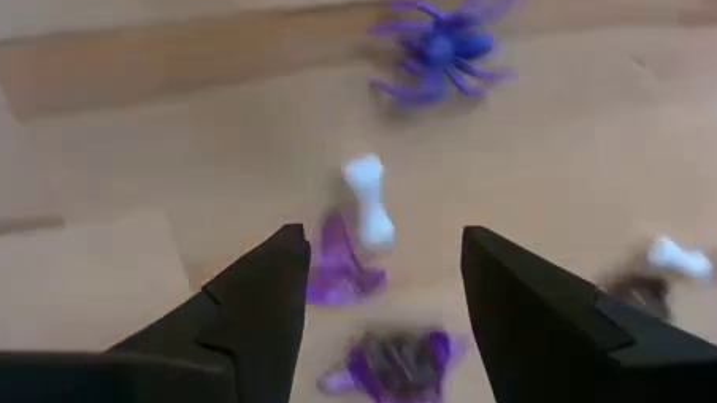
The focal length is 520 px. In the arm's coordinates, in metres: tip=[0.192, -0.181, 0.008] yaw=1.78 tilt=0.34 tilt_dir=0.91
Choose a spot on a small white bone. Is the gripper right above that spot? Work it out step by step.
Small white bone: pixel (367, 197)
Spot straight below the gripper: (369, 199)
Error right in the image ≈ -0.001 m
Error up in the image ≈ 0.000 m
Image right, in the arm's axes = (cos(yaw), sin(yaw)) = (cos(1.78), sin(1.78)) = (-0.208, 0.978)
Image up, in the arm's axes = (-sin(yaw), cos(yaw)) = (-0.978, -0.208)
Move = error right * image right + error up * image up = -0.001 * (-0.208, 0.978) + 0.000 * (-0.978, -0.208) = (0.000, -0.001) m
Target = tip + move = (0.192, -0.181) + (0.000, -0.001) = (0.192, -0.182) m
Length of the move = sqrt(0.000^2 + (-0.001)^2) = 0.001 m
Lined up (within 0.02 m)? 0.001 < 0.02, so yes
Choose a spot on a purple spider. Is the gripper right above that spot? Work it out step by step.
Purple spider: pixel (441, 42)
Spot straight below the gripper: (369, 199)
Error right in the image ≈ 0.015 m
Error up in the image ≈ 0.038 m
Image right, in the arm's axes = (cos(yaw), sin(yaw)) = (cos(1.78), sin(1.78)) = (-0.208, 0.978)
Image up, in the arm's axes = (-sin(yaw), cos(yaw)) = (-0.978, -0.208)
Move = error right * image right + error up * image up = 0.015 * (-0.208, 0.978) + 0.038 * (-0.978, -0.208) = (-0.040, 0.007) m
Target = tip + move = (0.192, -0.181) + (-0.040, 0.007) = (0.152, -0.174) m
Length of the move = sqrt((-0.040)^2 + 0.007^2) = 0.041 m
Lined up (within 0.02 m)? 0.041 >= 0.02, so no
